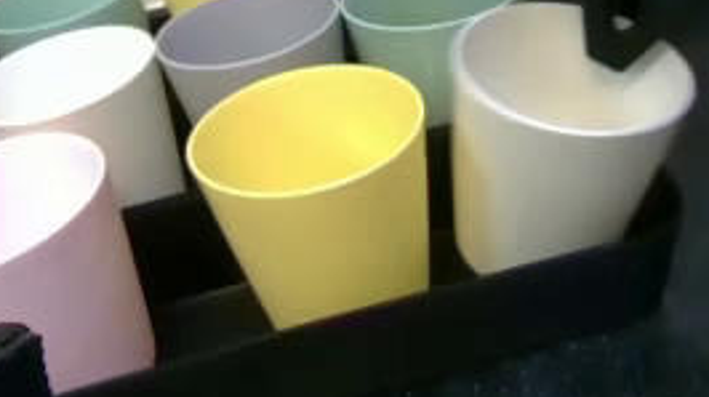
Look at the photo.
The physical width of the white cup at 553,166 comes out to 6.9cm.
To grasp the yellow cup at 313,190, the gripper must open about 6.6cm.
Relative to the camera, the black tray sits at a depth of 28.0cm.
